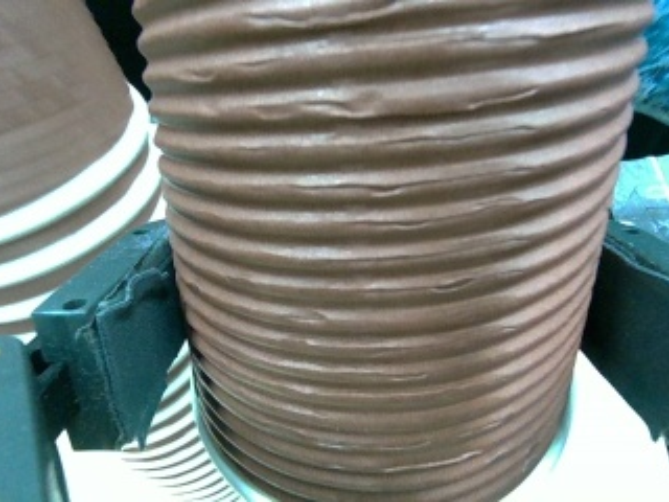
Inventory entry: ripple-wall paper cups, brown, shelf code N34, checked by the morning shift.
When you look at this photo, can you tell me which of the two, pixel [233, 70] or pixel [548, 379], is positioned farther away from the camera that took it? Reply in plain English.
Pixel [548, 379] is the farther one.
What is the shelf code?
Shelf code N34
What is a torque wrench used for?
It tightens a bolt or nut to a set torque.
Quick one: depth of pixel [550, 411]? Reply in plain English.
Its depth is about 7.8cm.
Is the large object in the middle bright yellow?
No, it is brown.
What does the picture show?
A close-up of a brown, ribbed, cup-like object between two dark gripper jaws, with another brown object with white bands on the left.
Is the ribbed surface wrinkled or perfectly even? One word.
Wrinkled
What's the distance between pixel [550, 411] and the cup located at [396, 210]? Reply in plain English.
approx 5.1cm
